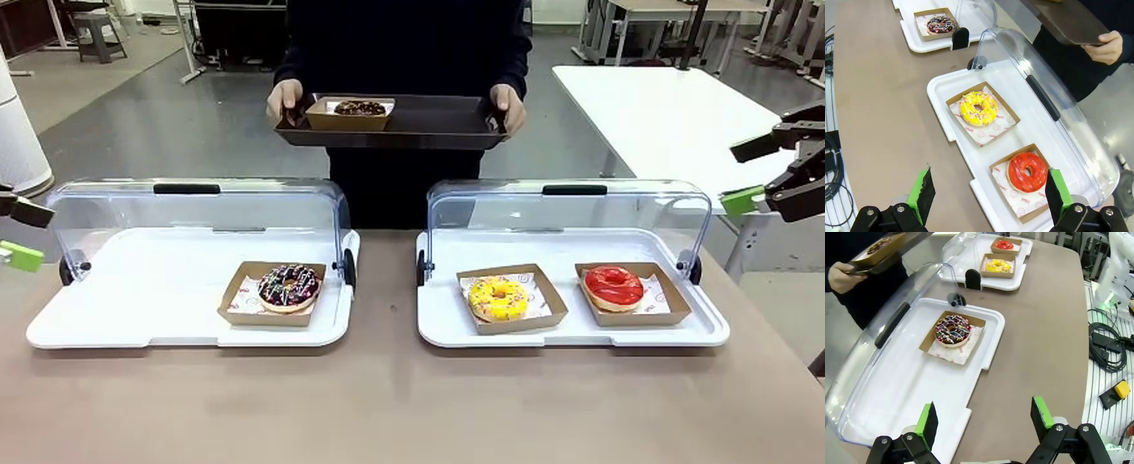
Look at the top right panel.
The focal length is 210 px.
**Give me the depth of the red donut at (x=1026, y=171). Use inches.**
17.8 in

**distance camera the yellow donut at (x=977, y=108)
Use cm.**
50.5 cm

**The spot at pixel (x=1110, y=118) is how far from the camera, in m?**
1.795 m

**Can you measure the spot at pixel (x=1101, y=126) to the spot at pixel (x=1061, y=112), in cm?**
169.7 cm

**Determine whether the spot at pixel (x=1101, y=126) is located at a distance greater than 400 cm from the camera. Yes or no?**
No

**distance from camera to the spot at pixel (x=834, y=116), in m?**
0.596 m

